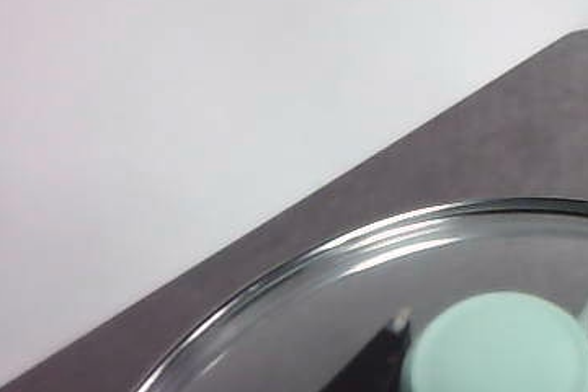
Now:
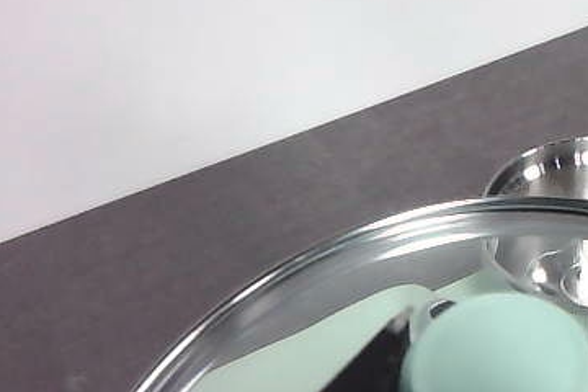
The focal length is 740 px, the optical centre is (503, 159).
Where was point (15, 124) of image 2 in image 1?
out of view
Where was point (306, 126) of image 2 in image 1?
[106, 313]
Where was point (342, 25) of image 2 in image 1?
[132, 187]
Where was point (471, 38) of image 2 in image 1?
[299, 162]
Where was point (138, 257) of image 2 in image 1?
out of view
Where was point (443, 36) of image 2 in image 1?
[265, 169]
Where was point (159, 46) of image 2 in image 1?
out of view
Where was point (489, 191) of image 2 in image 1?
out of view
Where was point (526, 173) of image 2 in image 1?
out of view
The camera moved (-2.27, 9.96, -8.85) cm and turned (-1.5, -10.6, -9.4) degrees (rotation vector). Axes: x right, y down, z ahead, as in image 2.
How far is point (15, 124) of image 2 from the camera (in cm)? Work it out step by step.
Same point in image 1: out of view, so can't triangulate
Depth: about 61.0 cm
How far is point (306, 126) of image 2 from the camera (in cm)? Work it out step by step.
Same point in image 1: (106, 313)
Lens distortion: small
Corrected for the turn = (106, 313) rotated by (1.5, 10.6, 9.4) degrees = (253, 231)
Shift in y = 231 - 126 = 105 px
Pixels from centre = 231 - 159 = 72 px
Depth = (focal length * move down - pixels from centre * move ahead) / shift = (740 * 9.96 - 72 * (-8.85)) / 105 = (7370.4 - (-637.2)) / 105 = 8007.6 / 105 = 76.3 cm
